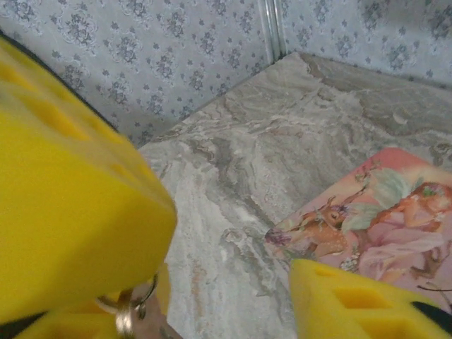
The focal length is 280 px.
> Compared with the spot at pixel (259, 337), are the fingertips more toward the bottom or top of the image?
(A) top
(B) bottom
(A) top
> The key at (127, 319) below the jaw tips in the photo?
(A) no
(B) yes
(B) yes
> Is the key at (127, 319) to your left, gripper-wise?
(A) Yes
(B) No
(A) Yes
